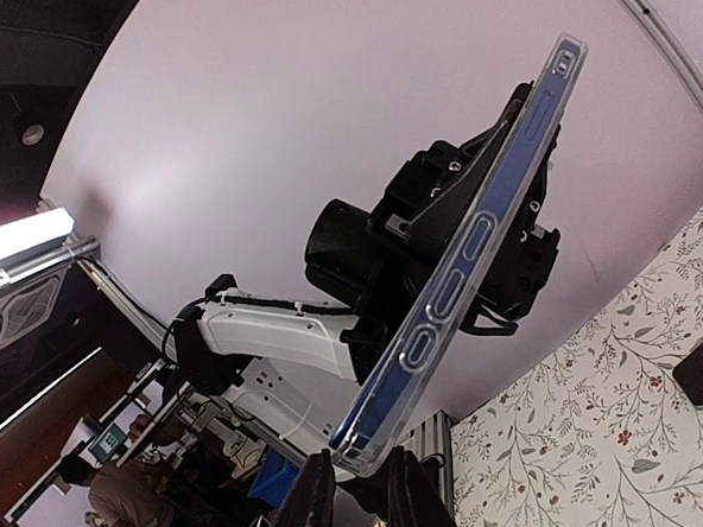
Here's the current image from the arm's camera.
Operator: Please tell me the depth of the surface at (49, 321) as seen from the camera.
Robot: 3.714 m.
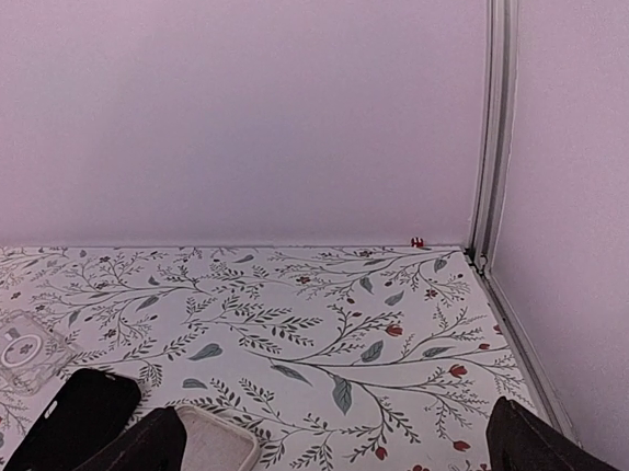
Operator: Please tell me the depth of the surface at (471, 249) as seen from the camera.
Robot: 0.501 m.
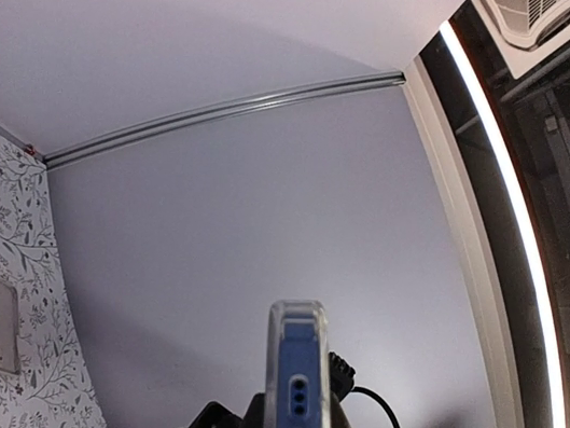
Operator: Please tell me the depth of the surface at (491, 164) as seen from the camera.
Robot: 2.510 m.
